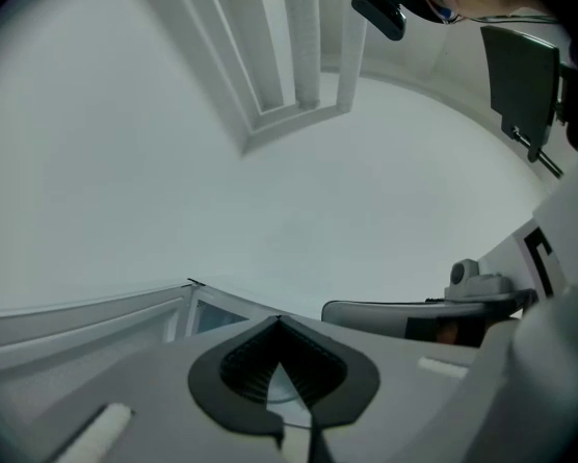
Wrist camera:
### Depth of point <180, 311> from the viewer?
about 19.3 centimeters

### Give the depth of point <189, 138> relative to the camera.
about 41.5 centimeters

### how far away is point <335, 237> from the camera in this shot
about 62.0 centimeters

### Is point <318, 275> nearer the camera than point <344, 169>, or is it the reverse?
point <318, 275>

